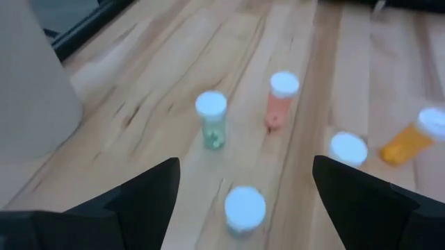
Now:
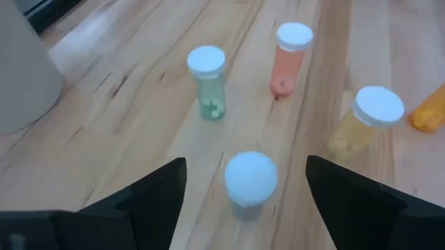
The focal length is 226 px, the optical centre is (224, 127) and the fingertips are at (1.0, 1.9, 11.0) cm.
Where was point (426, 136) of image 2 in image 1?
[394, 168]
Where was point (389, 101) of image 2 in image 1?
[355, 146]
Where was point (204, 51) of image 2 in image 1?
[209, 97]
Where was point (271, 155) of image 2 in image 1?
[263, 183]
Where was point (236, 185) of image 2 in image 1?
[232, 210]
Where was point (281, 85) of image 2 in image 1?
[273, 120]
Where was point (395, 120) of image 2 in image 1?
[362, 160]
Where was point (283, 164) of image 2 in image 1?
[272, 192]
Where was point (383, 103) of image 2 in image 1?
[352, 148]
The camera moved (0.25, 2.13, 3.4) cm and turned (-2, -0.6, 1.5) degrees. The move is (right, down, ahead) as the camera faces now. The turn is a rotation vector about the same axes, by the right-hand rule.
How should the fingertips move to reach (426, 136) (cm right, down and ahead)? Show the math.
Match in image 1: (394, 168)
Lens distortion: small
Corrected for the turn = (394, 168) rotated by (2, 0.6, -1.5) degrees = (398, 156)
Parallax in x = 398 - 426 = -28 px
Pixels from centre = 398 - 224 = 174 px
Depth = (focal length * move right - pixels from centre * move ahead) / parallax = (226 * 0.25 - 174 * 3.4) / (-28) = (56.5 - 591.6) / (-28) = -535.1 / (-28) = 19.1 cm
Right of the camera: about 17.3 cm
Down from the camera: about 0.8 cm
From the fingertips = (right, down, depth) - fingertips = (17.3, 0.8, 19.1) - (1.0, 1.9, 11.0) = (16.3, -1.1, 8.1) cm
Is that point where the fingertips would close? no
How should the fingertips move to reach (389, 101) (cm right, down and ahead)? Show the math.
Match in image 1: (355, 146)
Lens distortion: small
Corrected for the turn = (355, 146) rotated by (2, 0.6, -1.5) degrees = (358, 135)
Parallax in y = 135 - 101 = 34 px
Pixels from centre = 135 - 127 = 8 px
Depth = (focal length * move down - pixels from centre * move ahead) / parallax = (226 * 2.13 - 8 * 3.4) / 34 = (481.38 - 27.2) / 34 = 454.18 / 34 = 13.4 cm
Right of the camera = (x - centre x) * depth / focal length = (389 - 224) * 13.4 / 226 = 9.8 cm
Down from the camera = (y - centre y) * depth / focal length = (101 - 127) * 13.4 / 226 = -1.5 cm
From the fingertips = (right, down, depth) - fingertips = (9.8, -1.5, 13.4) - (1.0, 1.9, 11.0) = (8.8, -3.4, 2.4) cm
Is that point where the fingertips would close? no
